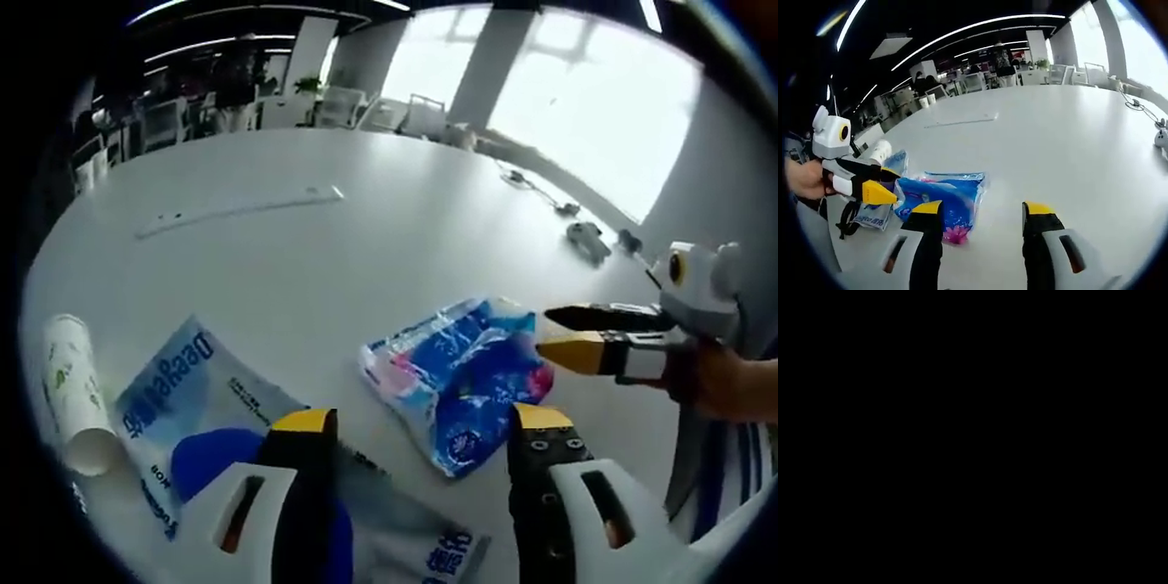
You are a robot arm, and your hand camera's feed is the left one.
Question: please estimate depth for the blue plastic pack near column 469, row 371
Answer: 15.7 cm.

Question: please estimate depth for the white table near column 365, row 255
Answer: 25.4 cm.

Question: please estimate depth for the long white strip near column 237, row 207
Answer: 25.4 cm.

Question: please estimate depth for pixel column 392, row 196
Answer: 38.2 cm.

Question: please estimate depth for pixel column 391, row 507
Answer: 10.0 cm.

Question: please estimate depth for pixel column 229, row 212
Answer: 24.3 cm.

